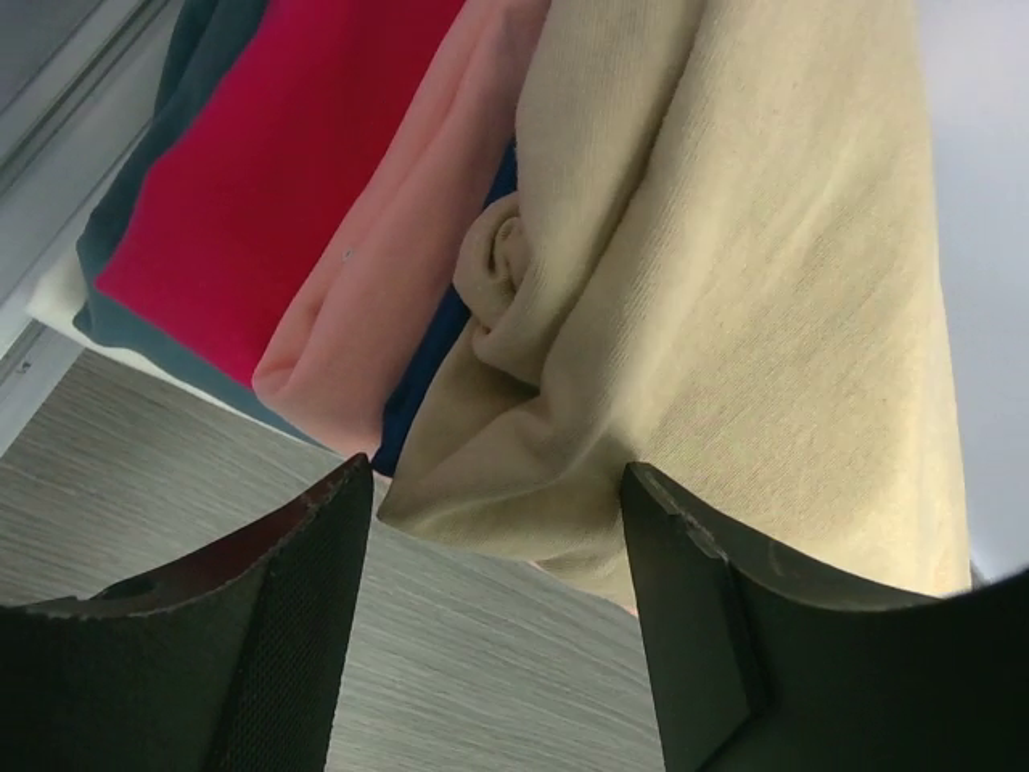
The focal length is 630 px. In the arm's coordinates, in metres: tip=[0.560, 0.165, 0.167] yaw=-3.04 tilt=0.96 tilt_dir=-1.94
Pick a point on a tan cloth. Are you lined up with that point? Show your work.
Tan cloth: pixel (705, 298)
Spot straight below the gripper: (501, 466)
Offset right in the picture ≈ 0.034 m
Offset up in the picture ≈ 0.039 m
Picture right, in the arm's axes = (cos(yaw), sin(yaw)) = (cos(-3.04), sin(-3.04)) = (-0.995, -0.101)
Picture up, in the arm's axes = (-sin(yaw), cos(yaw)) = (0.101, -0.995)
Move = offset right * picture right + offset up * picture up = 0.034 * (-0.995, -0.101) + 0.039 * (0.101, -0.995) = (-0.030, -0.042) m
New position = tip + move = (0.560, 0.165) + (-0.030, -0.042) = (0.530, 0.123) m
Distance to move = sqrt((-0.030)^2 + (-0.042)^2) = 0.052 m
Lined up (within 0.02 m)? 0.052 >= 0.02, so no
